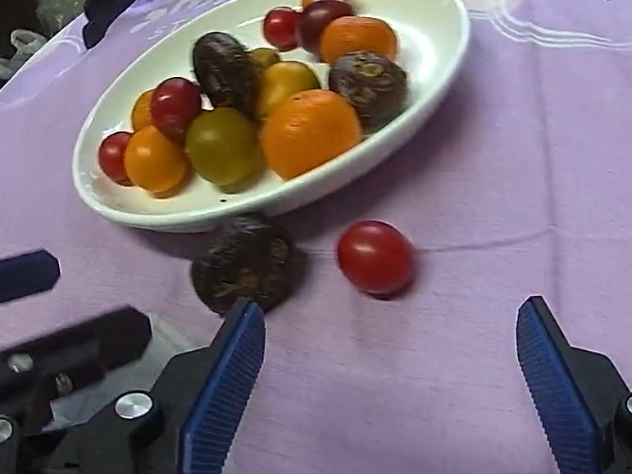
Q: Moving straight at a fixed speed, which of the red tomato at pixel (373, 254) or the orange tomato at pixel (346, 35) would take the camera more seconds to touch?
A: the red tomato
B: the orange tomato
A: B: the orange tomato
Q: If you spun the picture half a turn, which of the orange tomato at pixel (346, 35) or the red tomato at pixel (373, 254) would sit lower in the frame?
A: the red tomato
B: the orange tomato
A: B: the orange tomato
